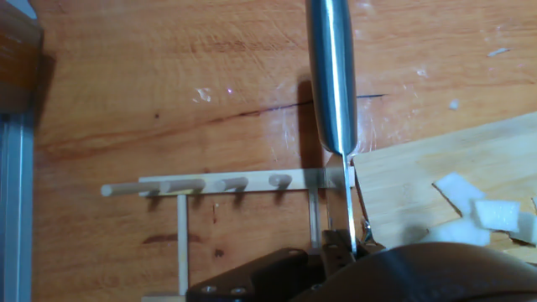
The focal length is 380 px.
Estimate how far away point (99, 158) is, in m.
0.404
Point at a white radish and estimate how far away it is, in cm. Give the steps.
Pixel: (480, 214)
Opposite edges: (474, 215), (518, 215)
Apparent span = 518 - 474 = 44 px
Physical span: about 3.6 cm
Depth = focal length * physical span / apparent span = 380 * 3.6 / 44 = 31.1 cm
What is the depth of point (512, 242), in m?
0.338
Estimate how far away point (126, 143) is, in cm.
40.2
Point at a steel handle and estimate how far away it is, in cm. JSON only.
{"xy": [332, 75], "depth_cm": 17.8}
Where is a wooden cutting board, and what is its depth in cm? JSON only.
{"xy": [419, 168], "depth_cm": 34.9}
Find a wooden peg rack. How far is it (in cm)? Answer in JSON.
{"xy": [226, 182], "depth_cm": 36.7}
